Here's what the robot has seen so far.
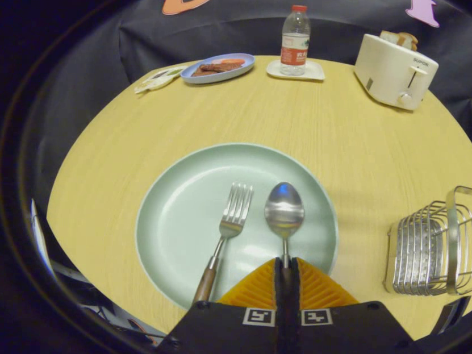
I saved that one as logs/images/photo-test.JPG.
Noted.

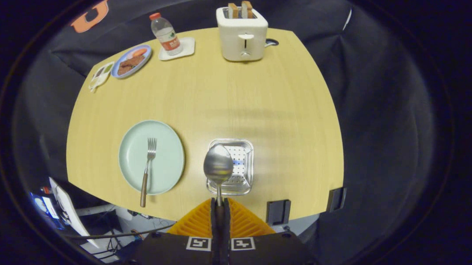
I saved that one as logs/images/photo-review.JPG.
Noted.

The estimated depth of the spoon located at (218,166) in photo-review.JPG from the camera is 16 cm.
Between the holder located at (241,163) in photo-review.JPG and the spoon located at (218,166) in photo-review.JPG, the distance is 15 cm.
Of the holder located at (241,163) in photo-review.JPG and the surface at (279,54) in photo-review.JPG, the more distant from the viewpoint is the surface at (279,54) in photo-review.JPG.
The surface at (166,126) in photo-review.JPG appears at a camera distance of 31 cm.
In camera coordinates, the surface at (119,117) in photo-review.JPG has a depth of 34 cm.
